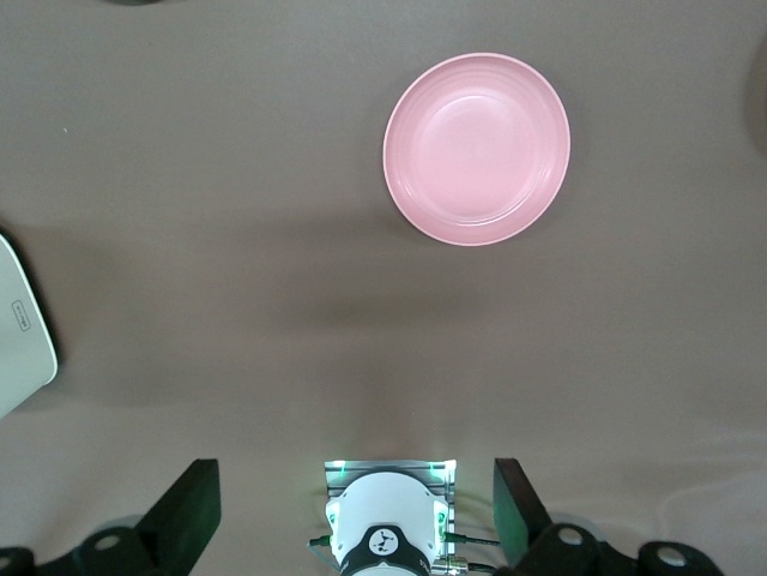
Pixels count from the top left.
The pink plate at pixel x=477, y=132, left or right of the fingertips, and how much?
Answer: right by 4.2 inches
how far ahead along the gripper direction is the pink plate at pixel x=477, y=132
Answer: around 14.0 inches
